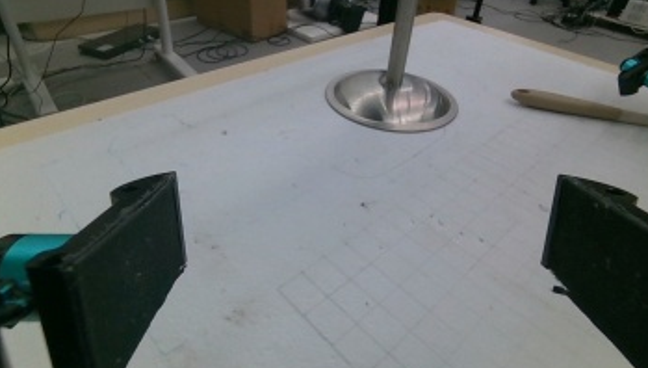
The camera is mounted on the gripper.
Seen from the camera, the surface at (125,220) lies at a depth of 7cm.
Seen from the camera, the spatula @ (608,114) lies at a depth of 45cm.
Seen from the camera, the surface at (281,203) lies at a depth of 31cm.
Seen from the camera, the surface at (479,253) lies at a depth of 28cm.
